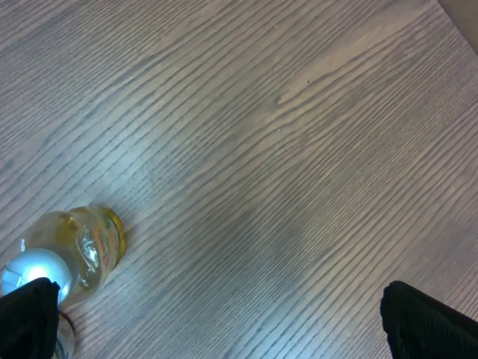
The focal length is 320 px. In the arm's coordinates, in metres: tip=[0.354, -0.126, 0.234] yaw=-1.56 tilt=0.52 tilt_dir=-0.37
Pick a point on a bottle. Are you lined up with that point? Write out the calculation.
Bottle: pixel (73, 242)
Spot straight below the gripper: (180, 224)
Error right in the image: about -0.070 m
Error up in the image: about 0.002 m
Image right, in the arm's axes = (cos(yaw), sin(yaw)) = (cos(-1.56), sin(-1.56)) = (0.011, -1.000)
Image up, in the arm's axes = (-sin(yaw), cos(yaw)) = (1.000, 0.011)
Move = error right * image right + error up * image up = -0.070 * (0.011, -1.000) + 0.002 * (1.000, 0.011) = (0.001, 0.070) m
New position = tip + move = (0.354, -0.126) + (0.001, 0.070) = (0.355, -0.056) m
Length of the move = sqrt(0.001^2 + 0.070^2) = 0.070 m
Lined up (within 0.02 m)? 0.070 >= 0.02, so no
